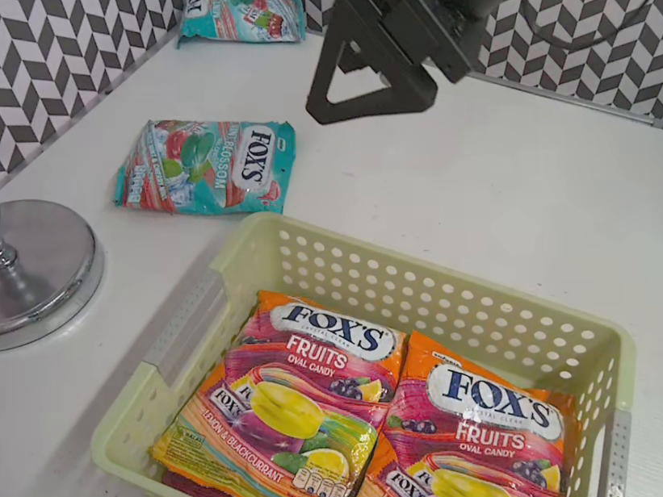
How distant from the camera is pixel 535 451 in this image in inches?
12.94

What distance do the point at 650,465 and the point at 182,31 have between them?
0.645 meters

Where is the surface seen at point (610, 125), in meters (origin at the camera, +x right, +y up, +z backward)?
(0.317, 0.128, -0.619)

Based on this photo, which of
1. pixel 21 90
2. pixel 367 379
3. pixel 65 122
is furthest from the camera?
pixel 65 122

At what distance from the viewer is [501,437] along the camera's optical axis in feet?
1.098

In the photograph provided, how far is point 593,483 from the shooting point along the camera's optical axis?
0.306 m

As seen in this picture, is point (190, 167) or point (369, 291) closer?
point (369, 291)

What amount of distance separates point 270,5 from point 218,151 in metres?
0.266

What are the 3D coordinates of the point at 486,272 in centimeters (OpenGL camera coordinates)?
(14.2, -2.2, -48.6)

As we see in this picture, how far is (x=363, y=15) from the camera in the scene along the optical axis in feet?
0.912

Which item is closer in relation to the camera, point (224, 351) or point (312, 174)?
point (224, 351)

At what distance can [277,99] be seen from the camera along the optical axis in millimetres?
651

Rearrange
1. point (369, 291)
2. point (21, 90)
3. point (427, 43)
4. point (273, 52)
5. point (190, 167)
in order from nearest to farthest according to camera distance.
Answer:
point (427, 43)
point (369, 291)
point (190, 167)
point (21, 90)
point (273, 52)

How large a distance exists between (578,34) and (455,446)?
54.8cm

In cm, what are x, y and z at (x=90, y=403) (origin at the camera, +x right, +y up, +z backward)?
(-18.2, -11.3, -41.1)

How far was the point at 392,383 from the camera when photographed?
0.365 meters

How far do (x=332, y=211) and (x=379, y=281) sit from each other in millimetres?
141

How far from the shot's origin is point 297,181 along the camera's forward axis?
0.566 m

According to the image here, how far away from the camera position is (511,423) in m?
0.341

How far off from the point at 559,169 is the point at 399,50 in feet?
1.178

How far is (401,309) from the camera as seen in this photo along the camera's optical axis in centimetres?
42.6

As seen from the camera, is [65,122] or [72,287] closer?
[72,287]

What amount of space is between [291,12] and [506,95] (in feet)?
0.947
